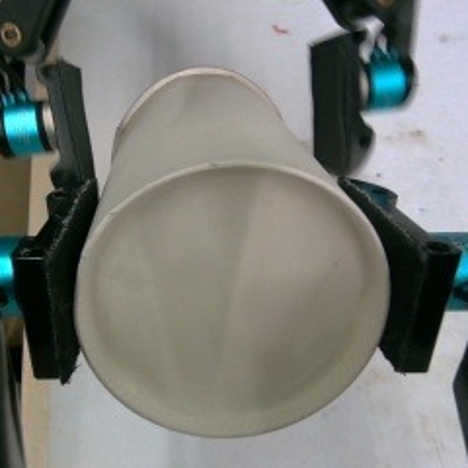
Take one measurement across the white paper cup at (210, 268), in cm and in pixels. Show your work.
Actual size ≈ 5.4 cm
Edge pixels: (92, 366), (327, 173)
Size in pixels = sqrt((327 - 92)^2 + (366 - 173)^2) = 304 px
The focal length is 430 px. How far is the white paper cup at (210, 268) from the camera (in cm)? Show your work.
Distance = focal length * actual size / size in pixels = 430 * 5.4 / 304 = 7.6 cm
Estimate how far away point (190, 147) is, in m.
0.075
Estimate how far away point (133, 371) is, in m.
0.080
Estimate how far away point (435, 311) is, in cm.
7.4
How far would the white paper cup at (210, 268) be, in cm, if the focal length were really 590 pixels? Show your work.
Distance = focal length * actual size / size in pixels = 590 * 5.4 / 304 = 10.5 cm
